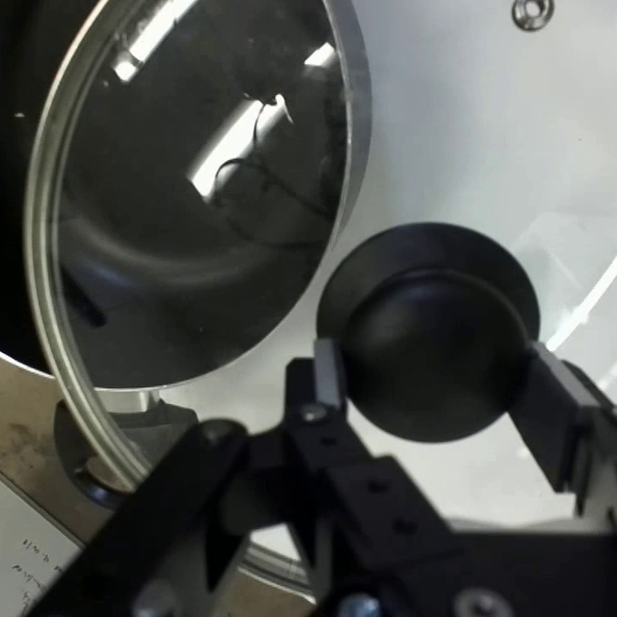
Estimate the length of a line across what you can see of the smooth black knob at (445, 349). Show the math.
Actual span ≈ 5.8 cm
Edge pixels: (384, 232), (485, 426)
Apparent span = √((485 - 384)² + (426 - 232)²) = 219 px
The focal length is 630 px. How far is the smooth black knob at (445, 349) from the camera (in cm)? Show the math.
Depth = focal length × actual span / apparent span = 630 × 5.8 / 219 = 16.7 cm
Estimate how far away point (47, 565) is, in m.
1.484
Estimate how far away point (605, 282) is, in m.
0.345
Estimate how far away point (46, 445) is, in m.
1.487
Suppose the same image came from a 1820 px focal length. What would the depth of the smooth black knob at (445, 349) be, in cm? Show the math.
Depth = focal length × actual span / apparent span = 1820 × 5.8 / 219 = 48.2 cm
